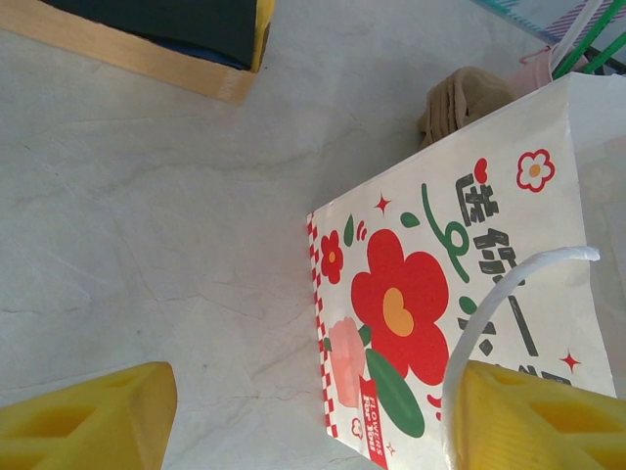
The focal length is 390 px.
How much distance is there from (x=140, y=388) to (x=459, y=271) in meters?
0.174

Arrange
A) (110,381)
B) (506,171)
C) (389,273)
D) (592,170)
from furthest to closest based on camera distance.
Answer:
(389,273) > (506,171) > (592,170) > (110,381)

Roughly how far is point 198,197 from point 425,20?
0.409 meters

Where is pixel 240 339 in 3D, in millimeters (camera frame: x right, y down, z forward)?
(-59, 91, 339)

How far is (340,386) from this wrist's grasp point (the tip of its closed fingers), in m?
0.258

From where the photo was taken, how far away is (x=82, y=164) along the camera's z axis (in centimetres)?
30.8

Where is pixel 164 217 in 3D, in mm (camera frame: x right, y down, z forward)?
(-123, -16, 329)

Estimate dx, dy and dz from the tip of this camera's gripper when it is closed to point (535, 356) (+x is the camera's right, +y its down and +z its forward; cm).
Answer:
(9.8, 1.7, 7.3)

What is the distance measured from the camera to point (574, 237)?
151 mm

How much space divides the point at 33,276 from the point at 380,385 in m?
0.267

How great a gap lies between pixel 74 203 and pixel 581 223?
0.329 meters

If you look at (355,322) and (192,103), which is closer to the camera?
(355,322)

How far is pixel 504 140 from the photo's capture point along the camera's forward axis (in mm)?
178

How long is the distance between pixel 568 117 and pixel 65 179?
332mm

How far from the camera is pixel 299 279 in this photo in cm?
37.4

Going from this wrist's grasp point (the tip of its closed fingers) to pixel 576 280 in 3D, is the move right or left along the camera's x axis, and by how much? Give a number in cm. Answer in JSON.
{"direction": "right", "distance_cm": 10.4}

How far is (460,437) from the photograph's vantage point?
87mm

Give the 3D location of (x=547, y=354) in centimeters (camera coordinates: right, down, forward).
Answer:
(10.1, 5.0, 16.1)

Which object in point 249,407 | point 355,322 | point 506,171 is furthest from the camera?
point 249,407

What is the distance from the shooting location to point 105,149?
31.8 cm

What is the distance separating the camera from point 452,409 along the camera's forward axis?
0.301 feet

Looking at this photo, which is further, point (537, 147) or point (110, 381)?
point (537, 147)

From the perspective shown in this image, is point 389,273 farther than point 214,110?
No

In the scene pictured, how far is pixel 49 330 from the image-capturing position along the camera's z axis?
280mm

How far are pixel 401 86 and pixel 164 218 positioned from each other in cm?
33.2

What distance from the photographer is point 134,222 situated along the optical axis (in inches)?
12.51

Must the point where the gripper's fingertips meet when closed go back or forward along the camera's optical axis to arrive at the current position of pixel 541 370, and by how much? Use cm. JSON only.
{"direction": "forward", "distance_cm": 7.1}
